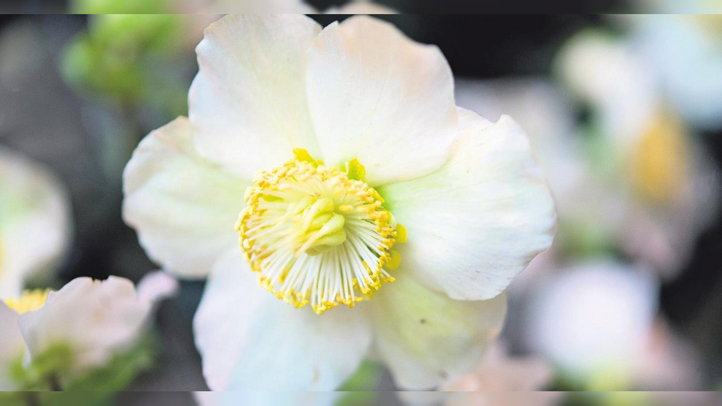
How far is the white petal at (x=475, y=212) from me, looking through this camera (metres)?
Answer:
0.132 m
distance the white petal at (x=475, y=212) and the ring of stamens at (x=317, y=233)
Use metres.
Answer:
0.026 m
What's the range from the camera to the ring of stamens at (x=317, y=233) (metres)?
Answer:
0.139 m
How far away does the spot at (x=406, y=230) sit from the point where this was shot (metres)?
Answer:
0.140 m
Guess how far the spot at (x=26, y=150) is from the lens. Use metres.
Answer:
0.181 m
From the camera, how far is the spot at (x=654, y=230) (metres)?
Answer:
0.195 m
